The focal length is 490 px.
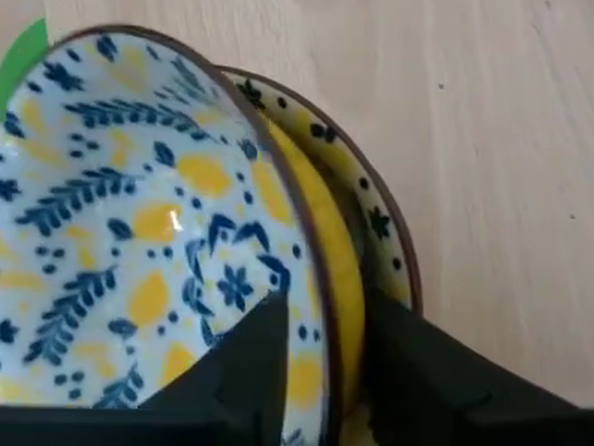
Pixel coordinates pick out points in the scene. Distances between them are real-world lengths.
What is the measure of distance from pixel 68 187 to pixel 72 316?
4.0 centimetres

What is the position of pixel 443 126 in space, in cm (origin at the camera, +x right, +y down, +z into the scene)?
(5.7, -3.7, 19.1)

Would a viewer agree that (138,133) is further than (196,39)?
No

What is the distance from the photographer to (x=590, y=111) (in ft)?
0.953

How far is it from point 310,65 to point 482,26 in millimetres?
69

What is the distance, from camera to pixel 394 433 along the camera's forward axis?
3.23 inches

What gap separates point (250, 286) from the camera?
12.7 cm

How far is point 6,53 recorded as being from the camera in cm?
39.5

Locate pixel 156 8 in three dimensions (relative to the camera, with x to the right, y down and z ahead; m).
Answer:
(-0.065, -0.099, 0.219)

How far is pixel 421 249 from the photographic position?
185 mm

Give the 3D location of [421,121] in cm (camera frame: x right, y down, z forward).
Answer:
(4.8, -4.0, 19.3)

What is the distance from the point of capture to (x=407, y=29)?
0.199 m

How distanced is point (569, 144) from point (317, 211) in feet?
0.452

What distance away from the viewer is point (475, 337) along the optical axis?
178 mm

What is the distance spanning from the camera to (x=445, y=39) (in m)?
0.196

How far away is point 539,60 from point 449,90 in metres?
0.034

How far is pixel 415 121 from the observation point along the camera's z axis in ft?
0.635

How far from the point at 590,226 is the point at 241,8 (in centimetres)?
16.4

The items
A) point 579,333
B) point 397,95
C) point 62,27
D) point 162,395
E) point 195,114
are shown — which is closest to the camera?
point 162,395

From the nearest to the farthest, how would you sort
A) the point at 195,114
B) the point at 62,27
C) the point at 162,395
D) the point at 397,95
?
the point at 162,395 < the point at 195,114 < the point at 397,95 < the point at 62,27

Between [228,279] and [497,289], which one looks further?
[497,289]

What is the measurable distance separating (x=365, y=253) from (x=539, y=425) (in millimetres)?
64
